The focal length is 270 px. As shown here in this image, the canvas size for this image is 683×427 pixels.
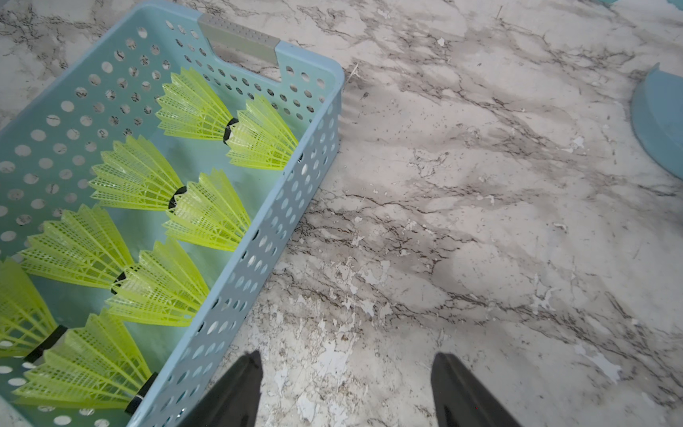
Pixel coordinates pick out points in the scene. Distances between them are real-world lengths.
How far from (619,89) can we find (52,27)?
692mm

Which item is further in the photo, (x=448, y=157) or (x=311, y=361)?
(x=448, y=157)

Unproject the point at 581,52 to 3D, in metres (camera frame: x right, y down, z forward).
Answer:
(0.273, -0.171, 0.309)

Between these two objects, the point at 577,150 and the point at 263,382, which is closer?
the point at 263,382

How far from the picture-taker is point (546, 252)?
230mm

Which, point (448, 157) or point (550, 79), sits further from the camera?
point (550, 79)

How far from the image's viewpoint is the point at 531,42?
0.32 m

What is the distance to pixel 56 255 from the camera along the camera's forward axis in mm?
190

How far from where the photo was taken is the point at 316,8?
35.3 cm

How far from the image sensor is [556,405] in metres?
0.19

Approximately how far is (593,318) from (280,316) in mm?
249

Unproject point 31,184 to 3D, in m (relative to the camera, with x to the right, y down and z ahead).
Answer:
(-0.240, -0.021, 0.203)

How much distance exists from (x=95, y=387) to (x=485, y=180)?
13.32 inches

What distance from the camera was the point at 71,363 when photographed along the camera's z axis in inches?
6.46

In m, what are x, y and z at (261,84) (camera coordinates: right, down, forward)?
(-0.075, -0.112, 0.251)

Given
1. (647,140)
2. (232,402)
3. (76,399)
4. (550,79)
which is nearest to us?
(232,402)

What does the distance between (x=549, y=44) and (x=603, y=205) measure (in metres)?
0.19

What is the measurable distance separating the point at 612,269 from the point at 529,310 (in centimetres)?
8.1

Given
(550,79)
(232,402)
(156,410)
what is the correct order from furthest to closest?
(550,79) → (156,410) → (232,402)

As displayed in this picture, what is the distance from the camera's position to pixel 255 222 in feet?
0.51

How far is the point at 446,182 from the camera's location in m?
0.26

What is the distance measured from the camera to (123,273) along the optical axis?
207mm

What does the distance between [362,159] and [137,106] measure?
0.22 metres
